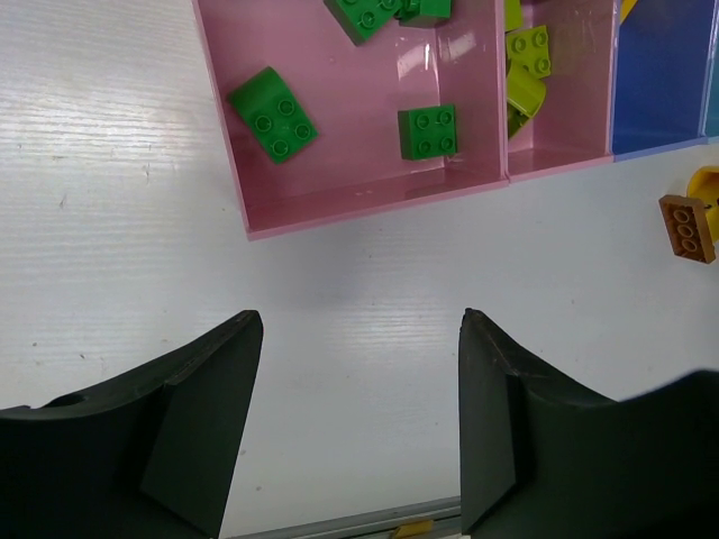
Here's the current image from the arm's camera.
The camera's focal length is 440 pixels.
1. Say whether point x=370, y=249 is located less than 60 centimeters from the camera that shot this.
Yes.
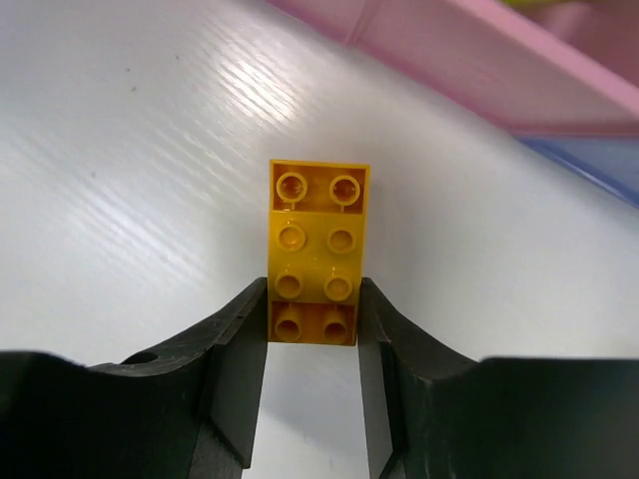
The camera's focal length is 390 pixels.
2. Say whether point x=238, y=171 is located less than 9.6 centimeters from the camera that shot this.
No.
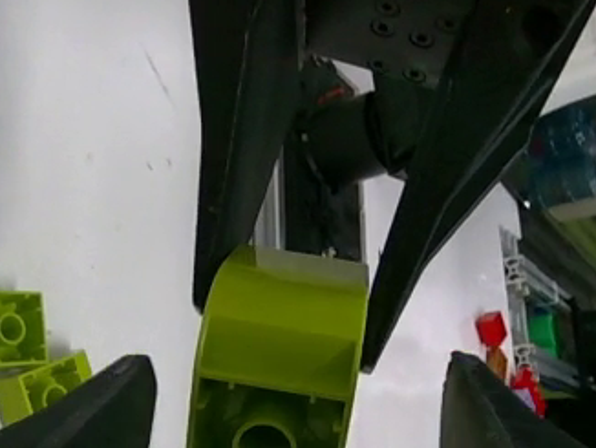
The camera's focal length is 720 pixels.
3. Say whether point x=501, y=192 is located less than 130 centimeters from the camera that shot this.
Yes.
